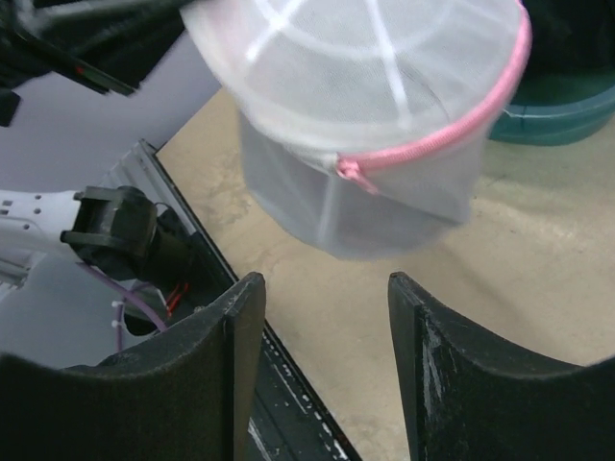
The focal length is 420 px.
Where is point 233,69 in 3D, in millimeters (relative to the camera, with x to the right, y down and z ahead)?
(-30, -64, 170)

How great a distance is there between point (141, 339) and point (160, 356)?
1.634ft

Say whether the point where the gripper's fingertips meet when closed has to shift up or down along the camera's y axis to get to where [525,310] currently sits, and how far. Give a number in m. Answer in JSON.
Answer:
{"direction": "down", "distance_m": 0.049}

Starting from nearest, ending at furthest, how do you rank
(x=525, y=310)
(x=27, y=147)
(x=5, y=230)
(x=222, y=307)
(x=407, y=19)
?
(x=222, y=307), (x=407, y=19), (x=525, y=310), (x=5, y=230), (x=27, y=147)

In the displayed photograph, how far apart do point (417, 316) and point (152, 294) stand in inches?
19.96

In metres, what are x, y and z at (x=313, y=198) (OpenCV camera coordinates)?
(0.004, -0.017, 0.218)

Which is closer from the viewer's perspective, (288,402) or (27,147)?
(288,402)

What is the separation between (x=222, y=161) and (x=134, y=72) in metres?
0.41

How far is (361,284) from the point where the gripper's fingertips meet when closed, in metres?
0.28

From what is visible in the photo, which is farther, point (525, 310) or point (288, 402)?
point (288, 402)

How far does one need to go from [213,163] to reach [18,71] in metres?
0.39

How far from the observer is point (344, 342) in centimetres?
40.4

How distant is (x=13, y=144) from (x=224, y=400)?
0.70 metres

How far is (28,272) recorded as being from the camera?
28.66 inches

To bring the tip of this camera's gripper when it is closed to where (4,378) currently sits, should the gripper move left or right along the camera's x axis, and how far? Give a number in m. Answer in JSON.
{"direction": "left", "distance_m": 0.033}

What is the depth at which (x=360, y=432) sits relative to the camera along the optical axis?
1.184 ft

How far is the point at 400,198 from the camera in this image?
19.5 centimetres

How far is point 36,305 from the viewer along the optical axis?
673mm

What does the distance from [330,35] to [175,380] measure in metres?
0.14

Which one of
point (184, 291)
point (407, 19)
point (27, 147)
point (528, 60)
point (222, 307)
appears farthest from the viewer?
point (27, 147)

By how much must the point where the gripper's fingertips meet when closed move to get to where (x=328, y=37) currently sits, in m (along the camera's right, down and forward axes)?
(0.001, -0.092, 0.013)

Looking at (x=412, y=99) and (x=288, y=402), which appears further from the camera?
(x=288, y=402)

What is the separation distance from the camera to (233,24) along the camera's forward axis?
169 millimetres

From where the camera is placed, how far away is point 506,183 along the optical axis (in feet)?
1.28

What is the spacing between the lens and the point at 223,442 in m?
0.09

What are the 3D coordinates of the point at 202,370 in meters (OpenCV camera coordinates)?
(-0.019, 0.026, 0.077)

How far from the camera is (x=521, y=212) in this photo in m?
0.37
